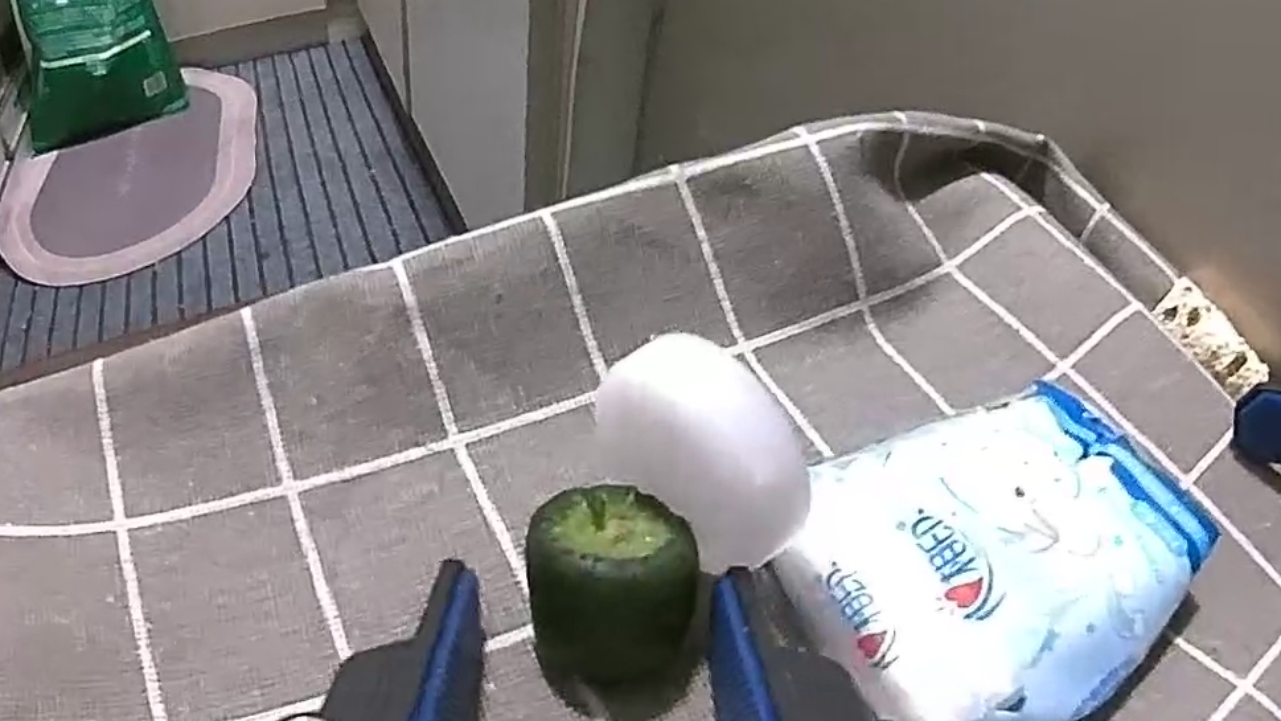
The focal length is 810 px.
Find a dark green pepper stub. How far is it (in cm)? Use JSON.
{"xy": [612, 595], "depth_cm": 11.1}
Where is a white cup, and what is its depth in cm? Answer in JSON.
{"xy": [705, 457], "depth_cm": 11.2}
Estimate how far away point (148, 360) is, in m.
0.141
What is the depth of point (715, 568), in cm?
11.9
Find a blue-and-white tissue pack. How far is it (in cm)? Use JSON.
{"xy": [996, 562], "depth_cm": 11.4}
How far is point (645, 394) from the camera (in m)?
0.118
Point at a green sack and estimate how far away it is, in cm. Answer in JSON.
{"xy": [97, 7], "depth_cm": 94.7}
